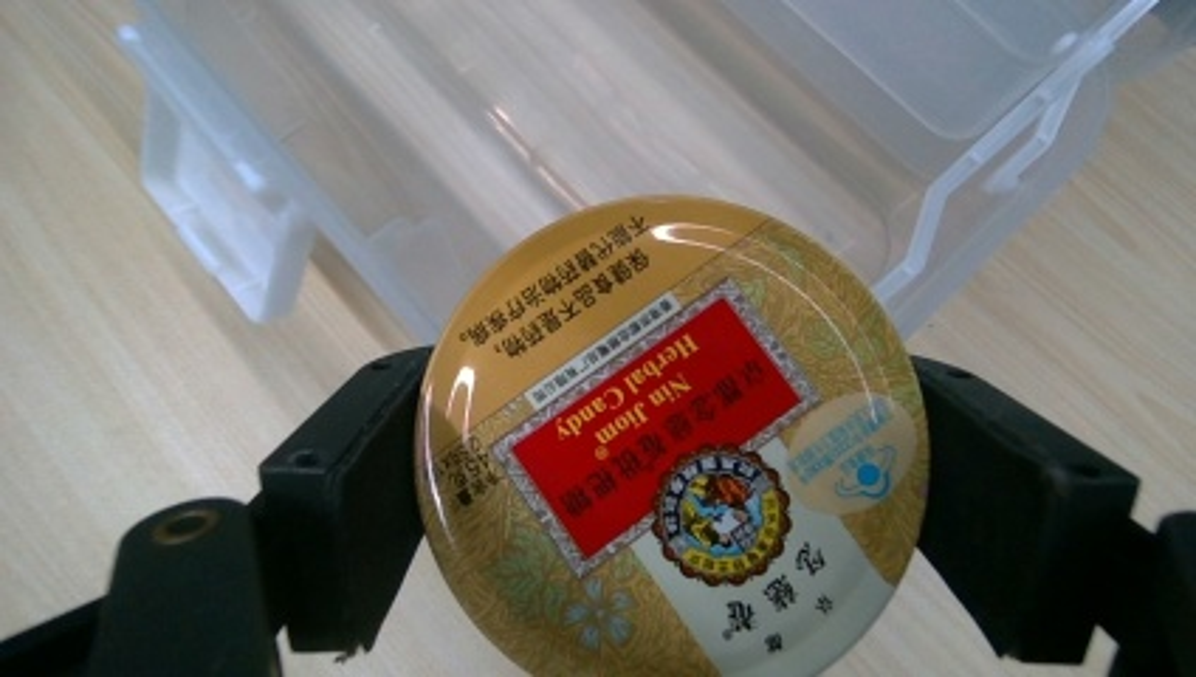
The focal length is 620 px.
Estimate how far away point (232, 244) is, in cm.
19.3
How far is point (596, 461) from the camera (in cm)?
7.1
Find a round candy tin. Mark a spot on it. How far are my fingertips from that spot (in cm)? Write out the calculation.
Where the fingertips would meet: pixel (645, 373), depth: about 11.2 cm
Round candy tin: pixel (675, 458), depth: about 7.1 cm
Ahead = object depth - fingertip depth = 7.1 - 11.2 = -4.1 cm
Right of the fingertips: about 0.0 cm
Down from the fingertips: about 0.7 cm
Straight-line distance = sqrt(ahead^2 + right^2 + down^2) = sqrt((-4.1)^2 + 0.0^2 + 0.7^2) = 4.2 cm
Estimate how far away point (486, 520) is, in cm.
7.0
